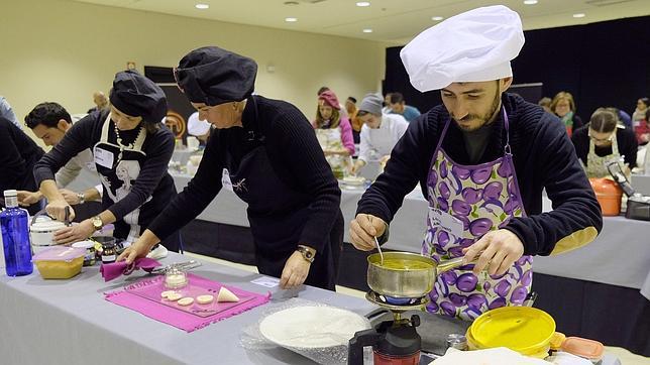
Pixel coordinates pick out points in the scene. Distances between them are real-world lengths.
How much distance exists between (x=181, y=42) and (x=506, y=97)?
7.57m

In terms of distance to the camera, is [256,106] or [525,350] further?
[256,106]

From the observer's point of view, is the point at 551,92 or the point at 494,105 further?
the point at 551,92

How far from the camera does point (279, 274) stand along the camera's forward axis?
5.52ft

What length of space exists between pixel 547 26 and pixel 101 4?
7586 mm

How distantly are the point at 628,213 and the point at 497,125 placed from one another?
1797 mm

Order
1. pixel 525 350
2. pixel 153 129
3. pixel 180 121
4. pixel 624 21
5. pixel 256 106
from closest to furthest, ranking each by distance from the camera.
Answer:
pixel 525 350
pixel 256 106
pixel 153 129
pixel 180 121
pixel 624 21

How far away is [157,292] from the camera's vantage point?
1.40 m

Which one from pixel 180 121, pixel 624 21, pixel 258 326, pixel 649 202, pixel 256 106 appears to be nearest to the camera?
pixel 258 326

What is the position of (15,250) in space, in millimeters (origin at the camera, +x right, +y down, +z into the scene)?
(-936, 206, 1533)

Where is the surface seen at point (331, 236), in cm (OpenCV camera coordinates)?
(2, 19, 175)

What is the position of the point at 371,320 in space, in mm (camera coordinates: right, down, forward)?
(107, 314, 1153)

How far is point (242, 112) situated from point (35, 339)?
85 centimetres

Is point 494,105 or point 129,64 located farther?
point 129,64

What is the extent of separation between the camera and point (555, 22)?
883 centimetres

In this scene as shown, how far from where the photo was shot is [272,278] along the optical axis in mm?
1550

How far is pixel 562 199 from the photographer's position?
42.6 inches

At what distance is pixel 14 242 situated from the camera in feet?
5.03

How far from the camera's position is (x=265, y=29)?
917cm

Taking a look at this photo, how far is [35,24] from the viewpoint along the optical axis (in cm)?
648

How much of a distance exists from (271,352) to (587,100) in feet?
32.0

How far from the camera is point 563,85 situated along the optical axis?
31.3 feet

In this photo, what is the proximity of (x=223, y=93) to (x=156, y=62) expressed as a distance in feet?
23.0
